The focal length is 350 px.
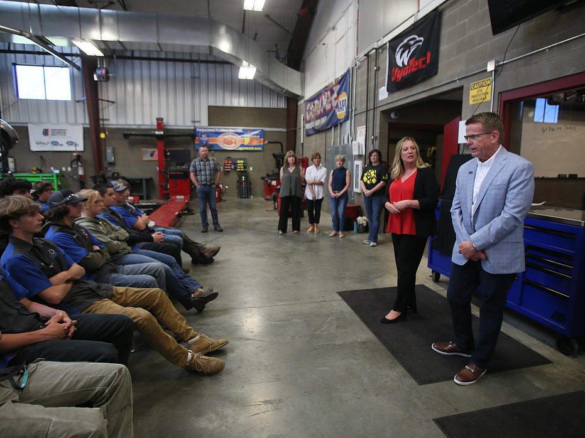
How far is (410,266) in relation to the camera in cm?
274

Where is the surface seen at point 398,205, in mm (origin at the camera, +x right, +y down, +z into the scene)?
(816, -106, 2645)

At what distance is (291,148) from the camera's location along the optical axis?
1320 centimetres

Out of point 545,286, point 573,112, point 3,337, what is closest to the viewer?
point 3,337

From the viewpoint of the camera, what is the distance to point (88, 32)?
8.34 m

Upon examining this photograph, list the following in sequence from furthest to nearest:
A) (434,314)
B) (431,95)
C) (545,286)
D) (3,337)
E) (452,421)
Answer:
(431,95) > (434,314) > (545,286) > (452,421) > (3,337)

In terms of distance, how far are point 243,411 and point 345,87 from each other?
24.2 ft

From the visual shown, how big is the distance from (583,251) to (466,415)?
4.56 feet

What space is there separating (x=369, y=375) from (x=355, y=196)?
17.7ft

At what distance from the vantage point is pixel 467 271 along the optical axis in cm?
214

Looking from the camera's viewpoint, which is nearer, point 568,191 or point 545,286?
point 545,286

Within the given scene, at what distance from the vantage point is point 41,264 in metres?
1.97

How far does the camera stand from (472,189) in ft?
6.89

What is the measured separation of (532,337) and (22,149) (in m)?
14.9

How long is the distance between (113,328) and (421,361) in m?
1.96

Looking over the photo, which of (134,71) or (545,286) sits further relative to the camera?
(134,71)

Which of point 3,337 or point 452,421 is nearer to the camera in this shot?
point 3,337

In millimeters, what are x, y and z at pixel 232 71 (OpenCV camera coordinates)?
(-2241, -5518, 12902)

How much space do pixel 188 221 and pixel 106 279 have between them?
5.61 m

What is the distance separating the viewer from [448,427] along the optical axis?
5.84ft

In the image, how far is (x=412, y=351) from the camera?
250 centimetres

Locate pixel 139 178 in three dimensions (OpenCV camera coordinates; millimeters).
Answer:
(-5302, -1414, 12069)

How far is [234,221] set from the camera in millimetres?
7992
